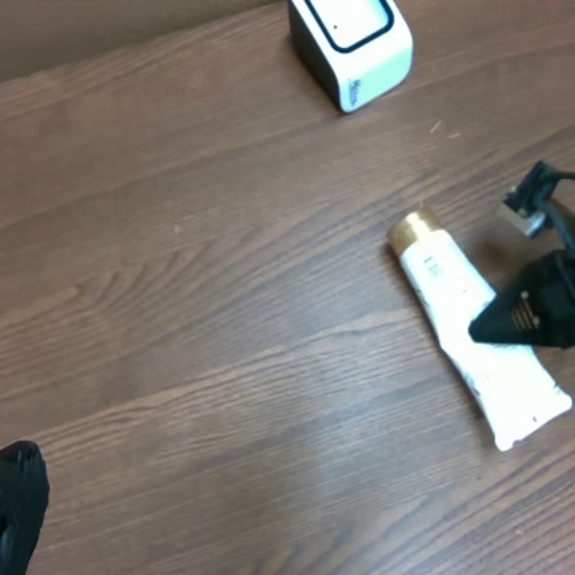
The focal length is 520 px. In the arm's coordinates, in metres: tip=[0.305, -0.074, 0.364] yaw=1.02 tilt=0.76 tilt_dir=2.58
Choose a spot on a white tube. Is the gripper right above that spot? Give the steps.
White tube: at (513, 388)
Spot straight below the gripper: (303, 454)
Error right in the picture ≈ 0.177 m
Error up in the picture ≈ 0.056 m
Picture right, in the arm's axes = (cos(yaw), sin(yaw)) = (cos(1.02), sin(1.02)) = (0.523, 0.852)
Picture up, in the arm's axes = (-sin(yaw), cos(yaw)) = (-0.852, 0.523)
Move = error right × picture right + error up × picture up = 0.177 × (0.523, 0.852) + 0.056 × (-0.852, 0.523) = (0.045, 0.180) m
Target = tip + move = (0.305, -0.074) + (0.045, 0.180) = (0.350, 0.106) m
Length of the move = √(0.045² + 0.180²) = 0.186 m
Lined up (within 0.02 m)? 0.186 ≥ 0.02, so no
